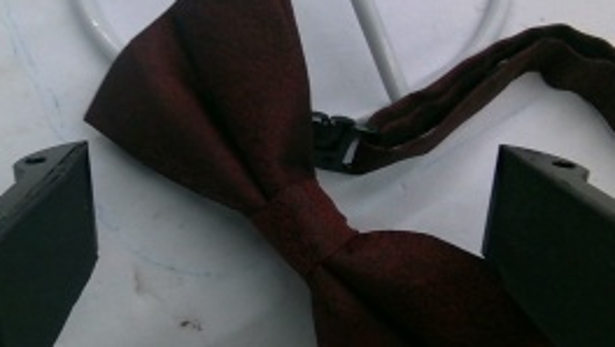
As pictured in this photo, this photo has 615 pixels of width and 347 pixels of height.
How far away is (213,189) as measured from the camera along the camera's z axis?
0.111 metres

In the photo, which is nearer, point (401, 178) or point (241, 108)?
point (241, 108)

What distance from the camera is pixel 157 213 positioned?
12.1 cm

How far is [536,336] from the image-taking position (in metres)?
0.085

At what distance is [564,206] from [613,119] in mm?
84

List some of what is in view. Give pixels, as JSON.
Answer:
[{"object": "dark red satin bow tie", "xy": [294, 206]}]

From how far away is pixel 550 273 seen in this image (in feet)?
0.269

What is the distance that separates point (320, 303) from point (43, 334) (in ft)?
0.167

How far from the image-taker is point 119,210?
0.393 feet

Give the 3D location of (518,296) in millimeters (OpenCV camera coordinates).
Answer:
(34, 20, 89)

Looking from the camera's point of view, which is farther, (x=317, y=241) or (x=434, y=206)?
(x=434, y=206)

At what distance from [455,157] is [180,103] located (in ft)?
0.240

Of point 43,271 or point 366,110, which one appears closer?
point 43,271

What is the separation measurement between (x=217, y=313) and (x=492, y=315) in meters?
0.060

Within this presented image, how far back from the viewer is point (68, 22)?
0.134 metres

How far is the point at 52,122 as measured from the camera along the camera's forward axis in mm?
124

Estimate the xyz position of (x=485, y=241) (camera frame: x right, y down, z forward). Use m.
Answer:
(0.032, 0.012, 0.099)

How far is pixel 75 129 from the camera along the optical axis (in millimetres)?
124
